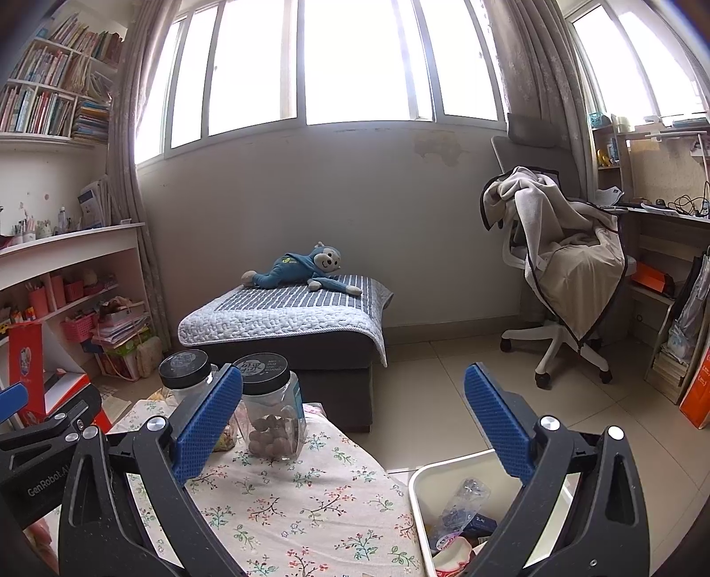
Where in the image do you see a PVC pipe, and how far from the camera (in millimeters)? The camera can't see the PVC pipe from here.
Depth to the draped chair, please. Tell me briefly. About 659 millimetres from the camera.
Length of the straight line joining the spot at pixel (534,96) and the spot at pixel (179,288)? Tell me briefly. Just about 2130 millimetres.
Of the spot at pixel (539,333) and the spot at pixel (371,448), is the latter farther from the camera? no
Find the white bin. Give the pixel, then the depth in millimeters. (420,484), 325 millimetres
